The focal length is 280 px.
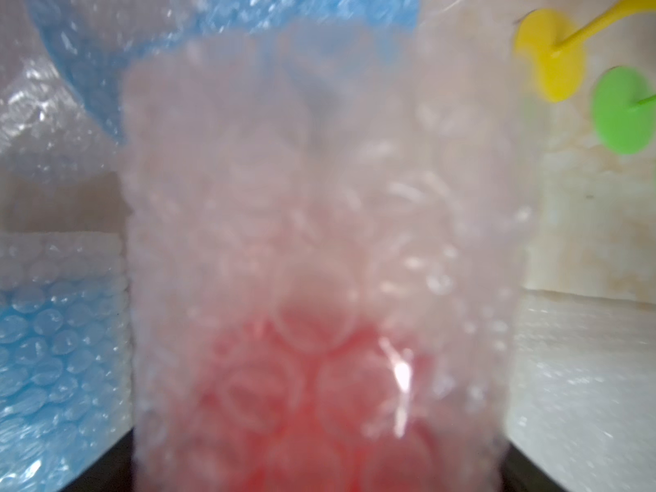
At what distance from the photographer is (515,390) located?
23.9 centimetres

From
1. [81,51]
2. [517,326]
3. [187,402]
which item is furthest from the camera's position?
[517,326]

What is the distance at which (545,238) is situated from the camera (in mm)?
253

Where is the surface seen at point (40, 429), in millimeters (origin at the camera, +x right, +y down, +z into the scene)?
(-114, 68, 102)

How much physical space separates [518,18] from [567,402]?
0.310 meters

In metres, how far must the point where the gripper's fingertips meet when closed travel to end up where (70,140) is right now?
0.147

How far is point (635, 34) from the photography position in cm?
27.7

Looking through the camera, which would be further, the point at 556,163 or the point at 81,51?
the point at 556,163

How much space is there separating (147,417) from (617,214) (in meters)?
0.381

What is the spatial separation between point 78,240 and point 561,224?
34.2 centimetres

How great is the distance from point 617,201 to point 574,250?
65 millimetres

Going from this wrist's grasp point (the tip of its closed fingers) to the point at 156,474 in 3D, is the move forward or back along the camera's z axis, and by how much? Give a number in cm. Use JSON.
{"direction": "back", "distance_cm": 2.9}

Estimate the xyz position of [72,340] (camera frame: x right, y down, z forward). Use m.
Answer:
(-0.106, 0.037, 0.108)

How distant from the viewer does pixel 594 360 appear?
0.860 ft

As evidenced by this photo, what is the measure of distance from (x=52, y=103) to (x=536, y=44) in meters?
0.341

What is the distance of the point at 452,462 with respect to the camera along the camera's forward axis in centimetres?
8.5

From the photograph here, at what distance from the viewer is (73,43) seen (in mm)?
104

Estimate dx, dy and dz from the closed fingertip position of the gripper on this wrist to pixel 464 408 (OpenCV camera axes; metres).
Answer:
(0.109, 0.066, 0.123)

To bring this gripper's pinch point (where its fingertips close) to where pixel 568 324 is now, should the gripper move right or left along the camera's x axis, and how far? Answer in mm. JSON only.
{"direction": "right", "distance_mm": 218}

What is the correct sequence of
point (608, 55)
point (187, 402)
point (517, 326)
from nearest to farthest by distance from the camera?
point (187, 402)
point (517, 326)
point (608, 55)

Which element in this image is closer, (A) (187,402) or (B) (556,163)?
(A) (187,402)

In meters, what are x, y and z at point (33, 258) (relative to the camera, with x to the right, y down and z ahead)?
(-0.110, 0.005, 0.095)

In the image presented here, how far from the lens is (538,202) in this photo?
0.250 m

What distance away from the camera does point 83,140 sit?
0.393 feet

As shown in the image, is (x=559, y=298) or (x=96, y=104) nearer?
(x=96, y=104)

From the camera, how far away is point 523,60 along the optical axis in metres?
0.245
